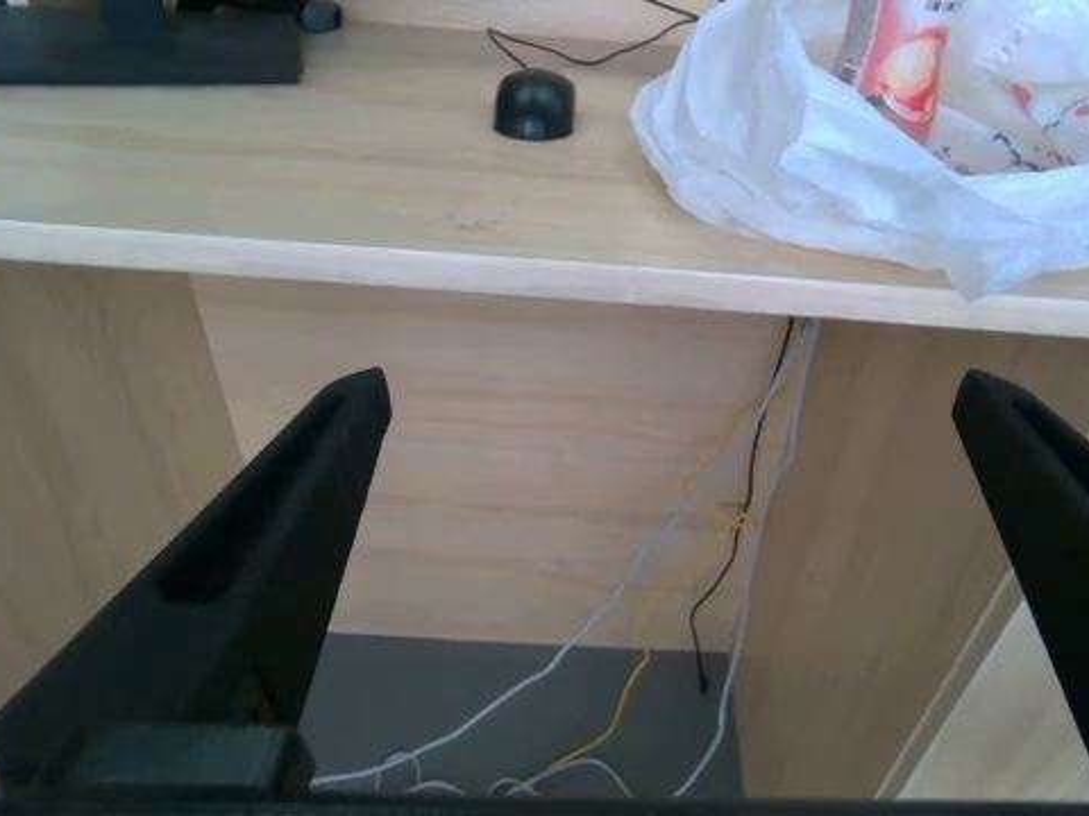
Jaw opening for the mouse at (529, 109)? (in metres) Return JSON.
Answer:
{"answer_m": 0.048}
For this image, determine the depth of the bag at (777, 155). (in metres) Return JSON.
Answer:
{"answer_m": 0.300}
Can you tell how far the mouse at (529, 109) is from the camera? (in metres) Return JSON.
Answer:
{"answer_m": 0.456}
